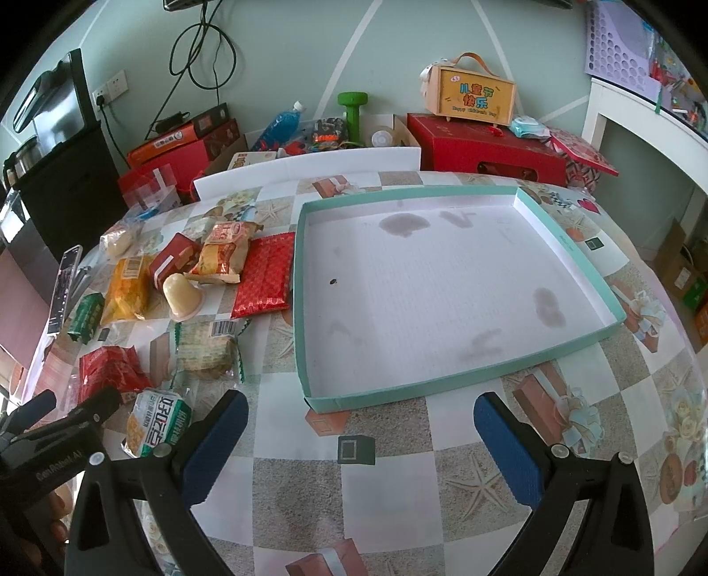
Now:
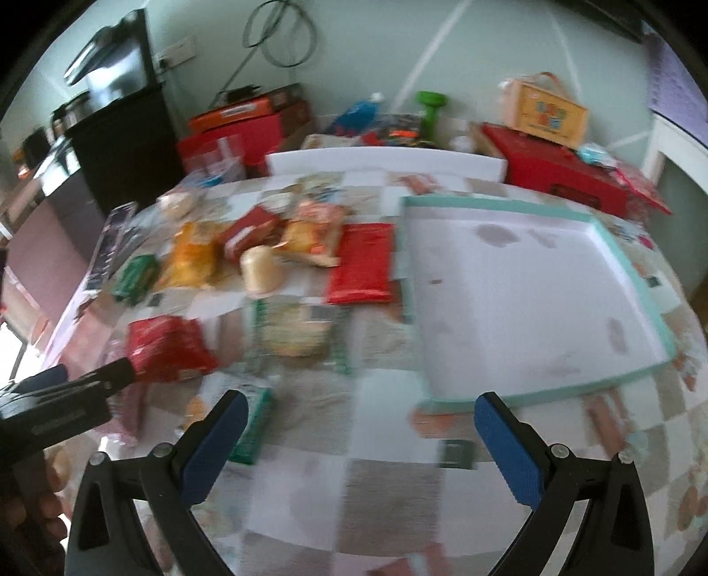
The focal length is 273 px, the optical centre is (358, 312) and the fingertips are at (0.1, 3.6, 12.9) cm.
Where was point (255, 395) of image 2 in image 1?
[170, 408]
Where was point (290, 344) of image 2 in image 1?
[199, 359]
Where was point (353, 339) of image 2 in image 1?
[255, 348]
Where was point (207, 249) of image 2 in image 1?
[137, 282]
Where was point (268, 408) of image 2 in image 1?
[183, 419]
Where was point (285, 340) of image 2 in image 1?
[195, 356]
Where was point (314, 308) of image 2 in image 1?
[219, 323]
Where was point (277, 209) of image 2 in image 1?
[197, 235]
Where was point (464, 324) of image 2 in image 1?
[360, 320]
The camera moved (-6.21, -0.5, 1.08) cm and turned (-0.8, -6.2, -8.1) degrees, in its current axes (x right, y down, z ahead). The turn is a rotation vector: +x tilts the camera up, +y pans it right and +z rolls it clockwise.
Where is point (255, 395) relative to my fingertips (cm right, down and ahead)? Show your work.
Same point in image 1: (170, 408)
Lens distortion: too large to triangulate
Estimated depth ≈ 16.6 cm
Right of the camera ≈ -6.8 cm
Down from the camera ≈ 5.5 cm
From the fingertips = (right, down, depth) − fingertips = (-6.8, 5.5, 16.6) − (0.1, 3.6, 12.9) = (-6.9, 1.9, 3.7) cm
Is that point where the fingertips would close? no
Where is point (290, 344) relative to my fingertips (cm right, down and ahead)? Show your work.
Same point in image 1: (199, 359)
Lens distortion: too large to triangulate
Estimated depth ≈ 19.3 cm
Right of the camera = (x − centre x) × depth ÷ focal length = (290 − 358) × 19.3 ÷ 273 = -4.8 cm
Down from the camera = (y − centre y) × depth ÷ focal length = (344 − 312) × 19.3 ÷ 273 = 2.3 cm
From the fingertips = (right, down, depth) − fingertips = (-4.8, 2.3, 19.3) − (0.1, 3.6, 12.9) = (-4.9, -1.3, 6.4) cm
Is that point where the fingertips would close? no
